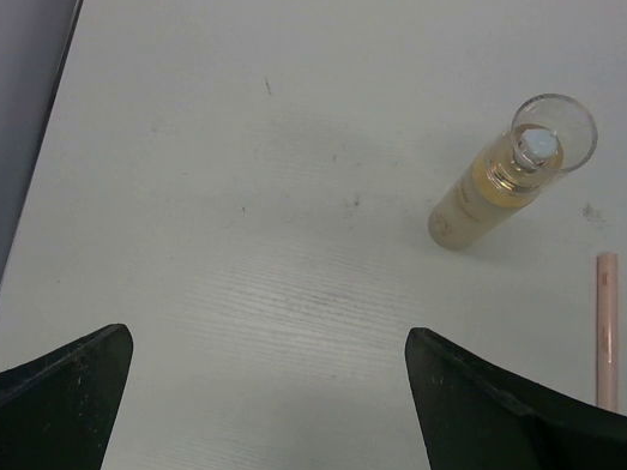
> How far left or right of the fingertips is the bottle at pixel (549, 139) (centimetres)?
13.6 cm to the right
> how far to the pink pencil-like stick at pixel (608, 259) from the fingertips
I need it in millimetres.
344 mm
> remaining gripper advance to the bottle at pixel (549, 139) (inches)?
4.7 in
